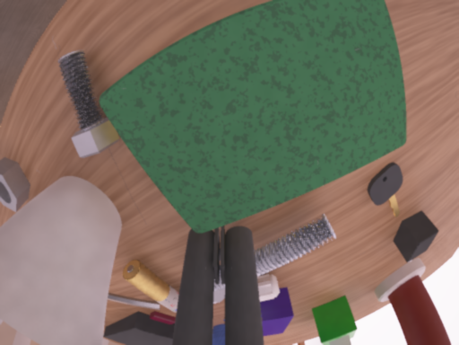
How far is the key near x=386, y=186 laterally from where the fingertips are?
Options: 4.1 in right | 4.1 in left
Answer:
4.1 in right
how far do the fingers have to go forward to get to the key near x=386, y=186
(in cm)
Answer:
1.1 cm
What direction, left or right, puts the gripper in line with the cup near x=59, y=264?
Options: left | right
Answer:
left
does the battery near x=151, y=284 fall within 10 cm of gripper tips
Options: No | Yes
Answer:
Yes
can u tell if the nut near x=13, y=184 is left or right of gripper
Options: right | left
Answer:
left
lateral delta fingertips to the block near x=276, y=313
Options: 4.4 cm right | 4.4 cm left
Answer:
4.4 cm right
